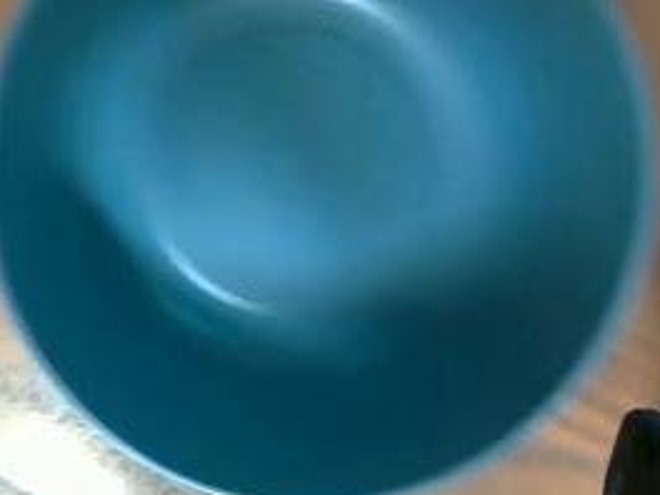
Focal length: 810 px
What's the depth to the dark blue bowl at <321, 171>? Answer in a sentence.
Seen from the camera, the dark blue bowl at <321, 171> lies at a depth of 10.3 in.
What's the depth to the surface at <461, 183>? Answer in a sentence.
Seen from the camera, the surface at <461, 183> lies at a depth of 10.4 in.
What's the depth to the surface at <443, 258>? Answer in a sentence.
Seen from the camera, the surface at <443, 258> lies at a depth of 10.4 in.
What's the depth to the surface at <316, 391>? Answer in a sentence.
Seen from the camera, the surface at <316, 391> lies at a depth of 10.0 in.
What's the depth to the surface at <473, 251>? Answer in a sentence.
Seen from the camera, the surface at <473, 251> lies at a depth of 10.3 in.
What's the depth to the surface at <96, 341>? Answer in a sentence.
Seen from the camera, the surface at <96, 341> lies at a depth of 8.6 in.
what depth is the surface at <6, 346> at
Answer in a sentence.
The image puts the surface at <6, 346> at a depth of 10.1 in.
